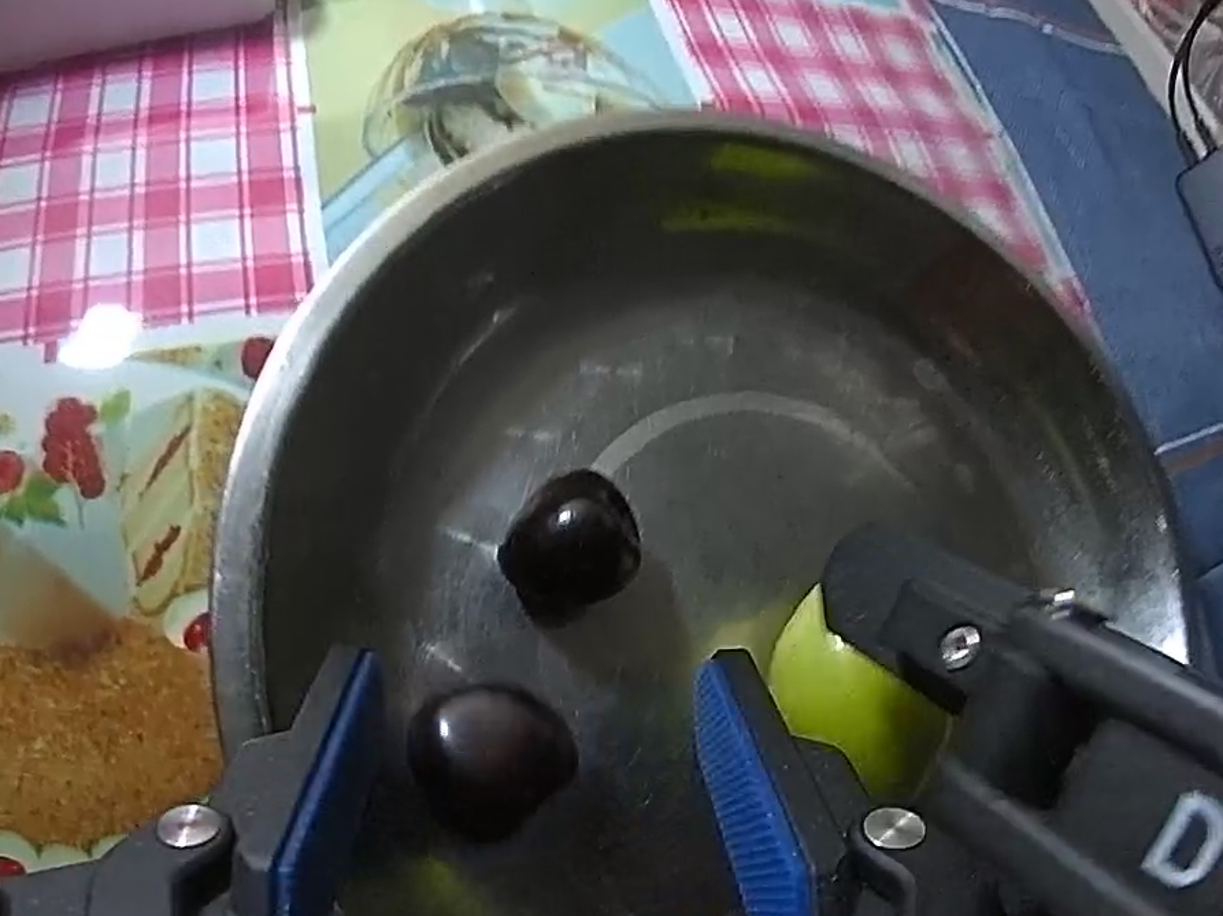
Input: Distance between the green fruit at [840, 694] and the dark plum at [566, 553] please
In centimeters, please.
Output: 5.6
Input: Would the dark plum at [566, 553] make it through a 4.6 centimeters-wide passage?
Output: Yep.
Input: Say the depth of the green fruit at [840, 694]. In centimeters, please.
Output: 13.8
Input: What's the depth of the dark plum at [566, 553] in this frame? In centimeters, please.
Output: 14.9
